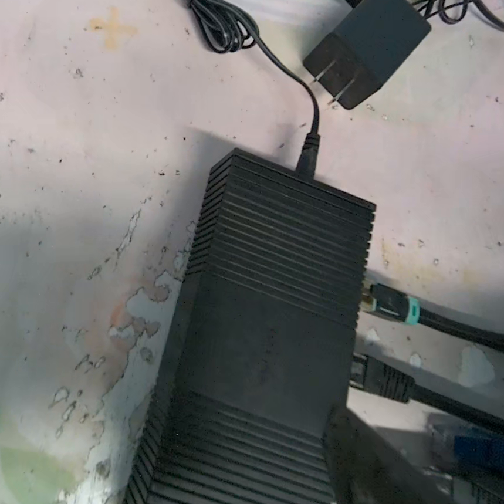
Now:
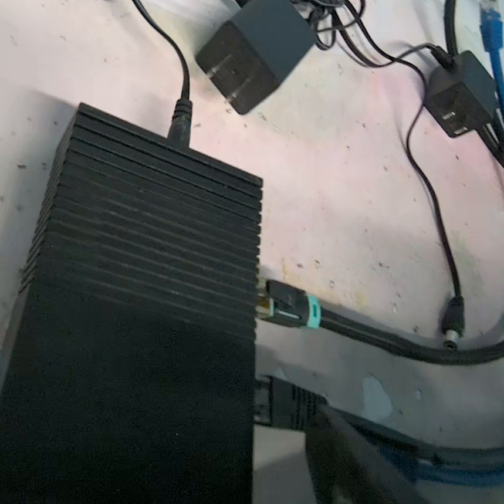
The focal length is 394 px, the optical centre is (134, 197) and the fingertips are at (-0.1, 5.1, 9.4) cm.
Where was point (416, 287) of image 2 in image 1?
out of view
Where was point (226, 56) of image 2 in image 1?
[331, 62]
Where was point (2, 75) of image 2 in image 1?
[145, 106]
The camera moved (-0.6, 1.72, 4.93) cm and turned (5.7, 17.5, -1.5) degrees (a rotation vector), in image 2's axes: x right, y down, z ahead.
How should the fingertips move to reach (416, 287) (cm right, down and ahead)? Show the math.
Match in image 1: out of view, so can't triangulate
Depth ~ 20.7 cm
Right of the camera ~ 14.8 cm
Down from the camera ~ 4.4 cm
Offset = (right, down, depth) - fingertips = (14.8, 4.4, 20.7) - (-0.1, 5.1, 9.4) = (14.9, -0.7, 11.3) cm
Is that point where the fingertips would close? no
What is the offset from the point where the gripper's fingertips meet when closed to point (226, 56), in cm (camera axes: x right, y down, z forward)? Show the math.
Match in image 1: (331, 62)
Lens distortion: small
Without the rotation = (331, 62) rotated by (-5.7, -17.5, 1.5) degrees = (196, 118)
Shift in y = 118 - 56 = 62 px
Pixels from centre = 118 - 197 = -79 px
Depth = (focal length * move down - pixels from centre * move ahead) / shift = (394 * 1.72 - (-79) * 4.93) / 62 = (677.68 - (-389.47)) / 62 = 1067.15 / 62 = 17.2 cm
Right of the camera ~ 4.1 cm
Down from the camera ~ -5.8 cm
Offset = (right, down, depth) - fingertips = (4.1, -5.8, 17.2) - (-0.1, 5.1, 9.4) = (4.2, -10.9, 7.8) cm
Is that point where the fingertips would close? no
